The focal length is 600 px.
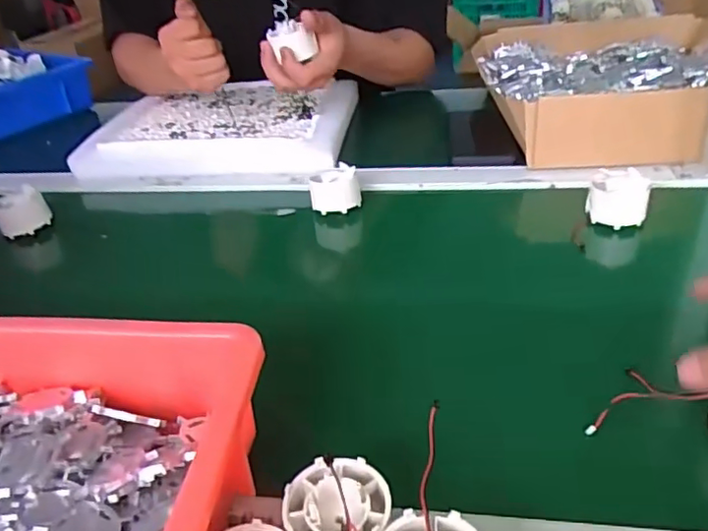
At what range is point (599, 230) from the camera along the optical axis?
1.870 feet

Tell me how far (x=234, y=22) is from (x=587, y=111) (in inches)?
22.10

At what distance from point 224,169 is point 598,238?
0.44 meters

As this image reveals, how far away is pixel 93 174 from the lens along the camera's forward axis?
29.91 inches

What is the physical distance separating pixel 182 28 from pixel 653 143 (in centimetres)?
54.9

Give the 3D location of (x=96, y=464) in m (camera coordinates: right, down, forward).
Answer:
(-0.143, 0.111, 0.332)

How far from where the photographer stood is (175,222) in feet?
2.94

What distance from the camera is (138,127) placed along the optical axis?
81.8 centimetres

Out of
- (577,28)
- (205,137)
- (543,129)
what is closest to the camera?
(543,129)

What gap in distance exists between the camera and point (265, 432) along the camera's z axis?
1.11m

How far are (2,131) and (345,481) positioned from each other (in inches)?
33.01

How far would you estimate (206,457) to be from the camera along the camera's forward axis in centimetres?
26.6

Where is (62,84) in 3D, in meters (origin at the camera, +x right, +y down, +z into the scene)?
(-0.466, -0.290, 0.952)

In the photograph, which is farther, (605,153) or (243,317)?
(243,317)

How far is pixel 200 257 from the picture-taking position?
961 mm

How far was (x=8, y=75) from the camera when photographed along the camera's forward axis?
89.5 centimetres

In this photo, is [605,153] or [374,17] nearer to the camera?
[605,153]

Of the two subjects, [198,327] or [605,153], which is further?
[605,153]

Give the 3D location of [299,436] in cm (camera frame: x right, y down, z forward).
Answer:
(-10.5, 32.7, 114.2)

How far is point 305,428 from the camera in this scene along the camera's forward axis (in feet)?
3.74

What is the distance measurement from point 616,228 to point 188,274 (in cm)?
66.6

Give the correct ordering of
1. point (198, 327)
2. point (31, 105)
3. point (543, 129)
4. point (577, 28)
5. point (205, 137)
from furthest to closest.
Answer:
point (577, 28) > point (31, 105) > point (205, 137) > point (543, 129) > point (198, 327)

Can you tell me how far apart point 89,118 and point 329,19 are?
1.838 feet
